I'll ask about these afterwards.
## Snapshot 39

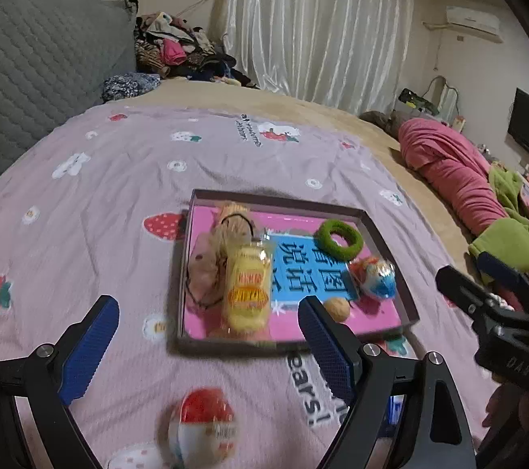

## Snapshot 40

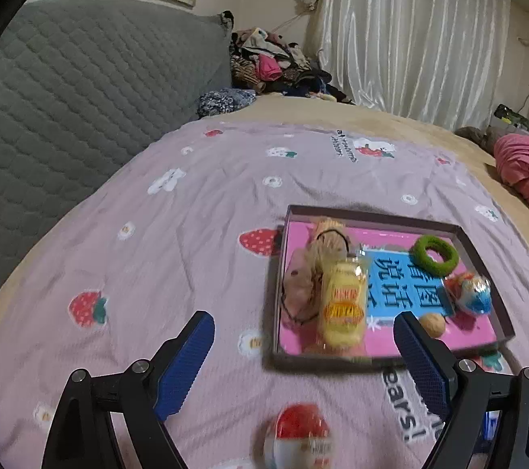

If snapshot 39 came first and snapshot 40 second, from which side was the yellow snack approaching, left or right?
left
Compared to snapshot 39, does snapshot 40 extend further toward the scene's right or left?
left
